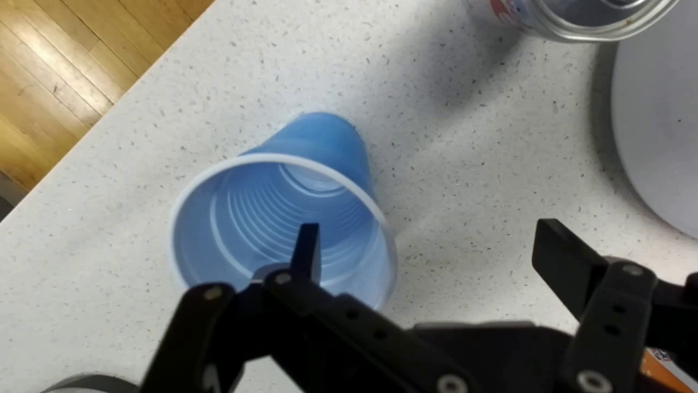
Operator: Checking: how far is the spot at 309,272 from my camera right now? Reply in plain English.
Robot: In camera coordinates, the spot at 309,272 has a depth of 120 mm.
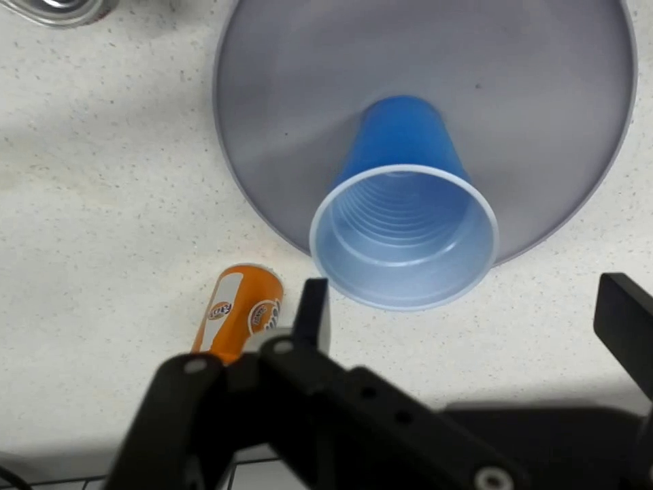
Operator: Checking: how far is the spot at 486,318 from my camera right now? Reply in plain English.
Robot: In camera coordinates, the spot at 486,318 has a depth of 442 mm.
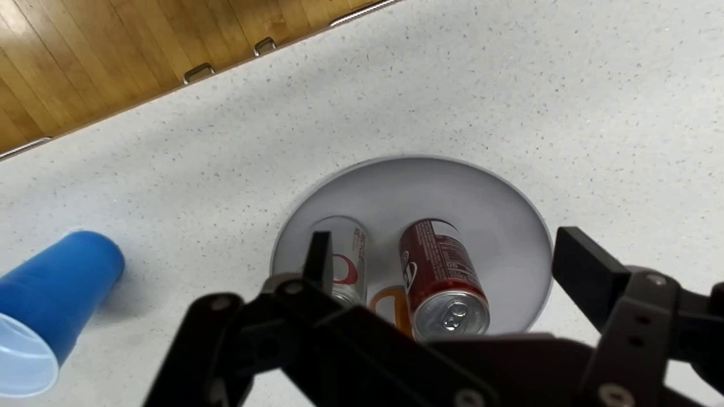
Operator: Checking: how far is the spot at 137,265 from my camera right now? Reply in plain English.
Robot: In camera coordinates, the spot at 137,265 has a depth of 402 mm.
